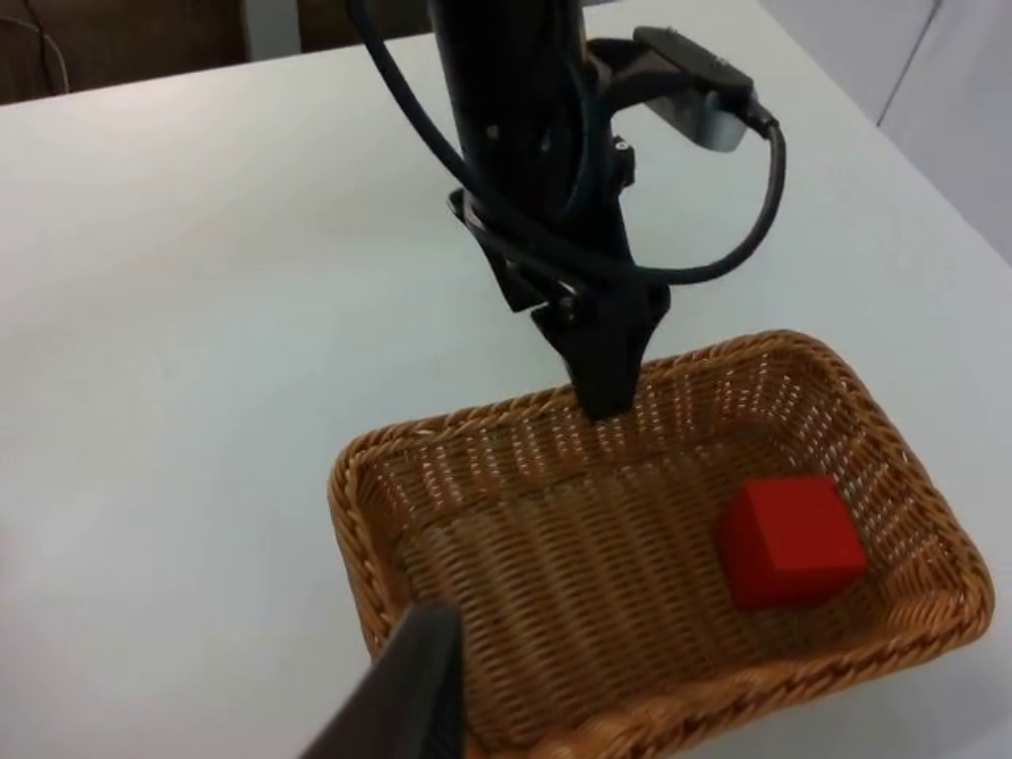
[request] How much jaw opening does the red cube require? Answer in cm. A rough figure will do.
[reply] 7
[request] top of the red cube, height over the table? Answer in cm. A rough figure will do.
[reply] 7
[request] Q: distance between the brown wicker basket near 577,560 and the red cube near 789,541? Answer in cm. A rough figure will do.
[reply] 11
